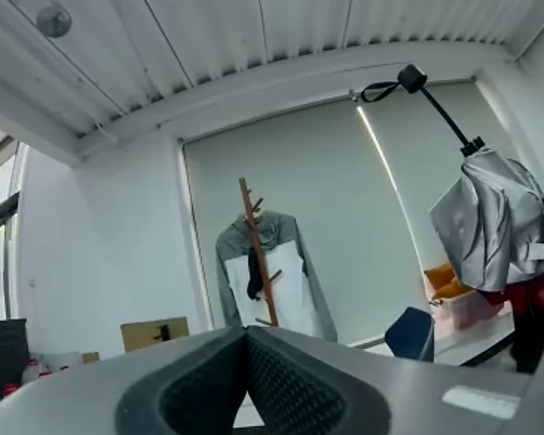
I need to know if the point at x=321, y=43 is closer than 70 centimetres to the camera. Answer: No
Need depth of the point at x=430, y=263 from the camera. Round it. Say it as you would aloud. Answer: One hundred sixty-six centimetres
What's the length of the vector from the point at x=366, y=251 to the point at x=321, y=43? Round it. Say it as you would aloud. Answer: One hundred eighty-eight centimetres
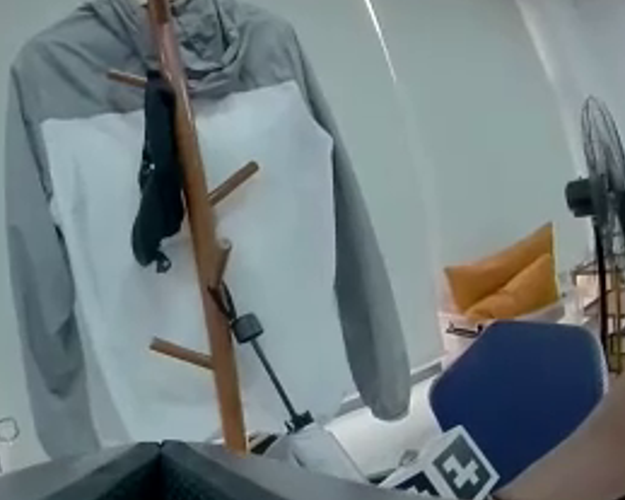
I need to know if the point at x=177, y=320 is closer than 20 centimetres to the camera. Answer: No
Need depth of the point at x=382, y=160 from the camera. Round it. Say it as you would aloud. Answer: One hundred fifty-two centimetres
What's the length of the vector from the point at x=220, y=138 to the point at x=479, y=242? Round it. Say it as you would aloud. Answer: One hundred sixty-two centimetres
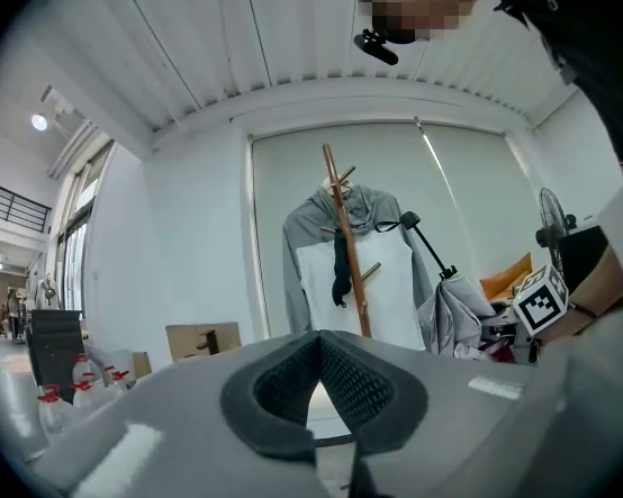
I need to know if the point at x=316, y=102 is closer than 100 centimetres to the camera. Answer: No
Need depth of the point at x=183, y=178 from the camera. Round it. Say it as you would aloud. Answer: One hundred nineteen centimetres
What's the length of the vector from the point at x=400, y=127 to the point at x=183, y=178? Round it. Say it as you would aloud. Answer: Two hundred fourteen centimetres
